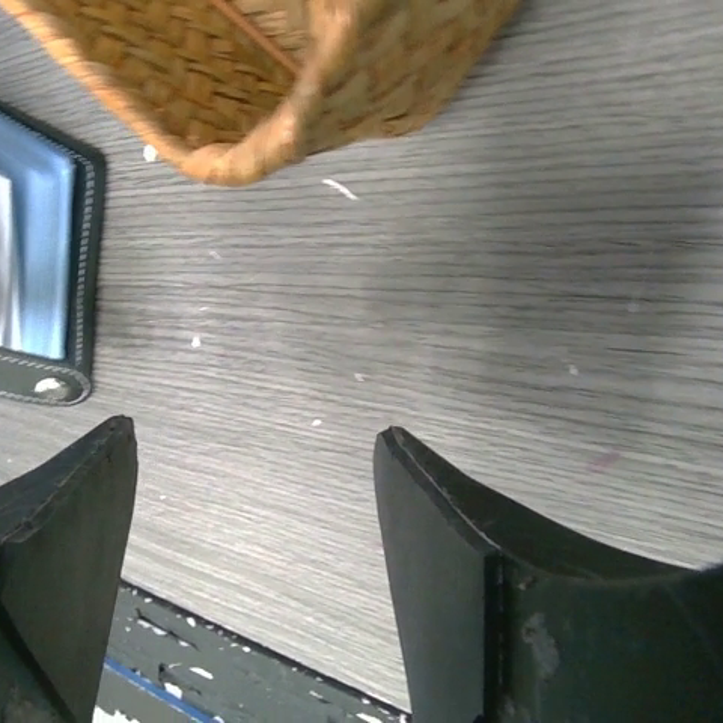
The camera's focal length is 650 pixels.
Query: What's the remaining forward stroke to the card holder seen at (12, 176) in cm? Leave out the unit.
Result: 11.0
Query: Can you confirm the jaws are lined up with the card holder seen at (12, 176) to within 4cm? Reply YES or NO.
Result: NO.
